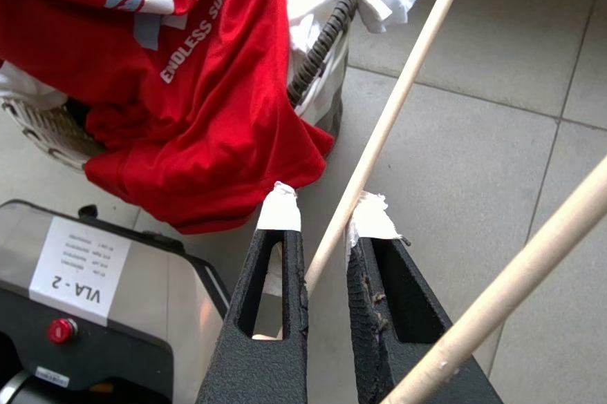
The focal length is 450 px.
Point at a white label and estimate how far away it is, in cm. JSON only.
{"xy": [80, 263], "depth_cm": 49.1}
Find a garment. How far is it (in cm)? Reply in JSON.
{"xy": [194, 121], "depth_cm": 38.7}
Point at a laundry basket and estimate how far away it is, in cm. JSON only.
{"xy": [52, 130], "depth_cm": 45.2}
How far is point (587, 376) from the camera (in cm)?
61.9
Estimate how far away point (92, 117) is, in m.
0.425
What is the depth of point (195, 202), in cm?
40.5
